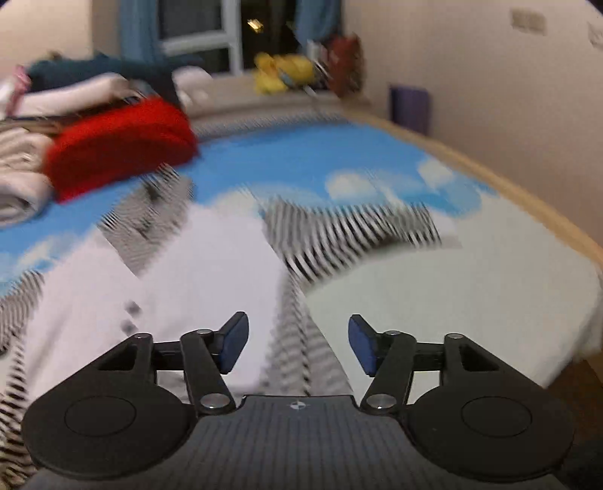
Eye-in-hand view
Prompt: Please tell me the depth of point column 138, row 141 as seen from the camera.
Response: Around 73.0 cm.

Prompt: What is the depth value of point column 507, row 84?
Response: Around 73.7 cm.

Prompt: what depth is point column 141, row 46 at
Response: Around 120.9 cm.

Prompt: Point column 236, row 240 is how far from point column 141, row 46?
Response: Around 173.6 cm.

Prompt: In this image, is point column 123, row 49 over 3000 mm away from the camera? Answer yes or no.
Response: No.

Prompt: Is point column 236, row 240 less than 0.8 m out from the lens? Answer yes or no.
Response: Yes.

